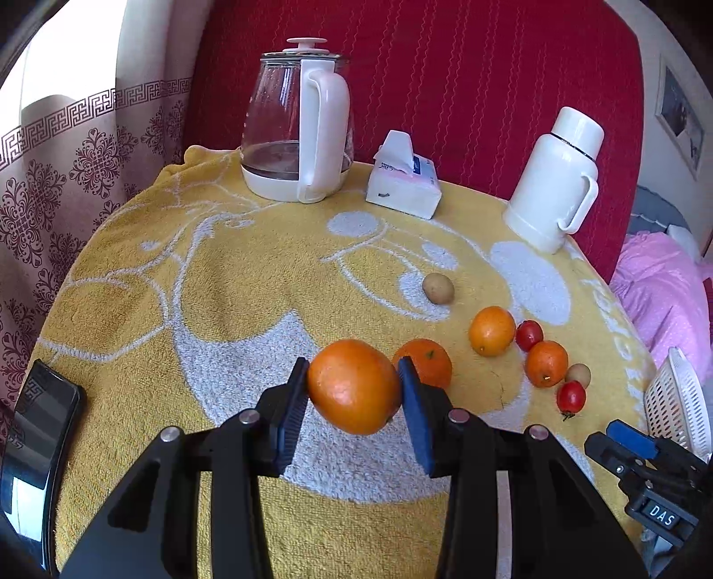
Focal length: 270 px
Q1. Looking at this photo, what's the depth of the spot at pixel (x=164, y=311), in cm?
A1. About 16.9 cm.

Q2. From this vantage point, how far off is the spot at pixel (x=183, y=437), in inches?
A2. That's 2.5 in.

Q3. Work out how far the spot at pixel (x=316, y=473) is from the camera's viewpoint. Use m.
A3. Approximately 0.125 m.

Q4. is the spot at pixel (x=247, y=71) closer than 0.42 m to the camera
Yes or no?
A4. no

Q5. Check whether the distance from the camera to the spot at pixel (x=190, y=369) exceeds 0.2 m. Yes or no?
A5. no

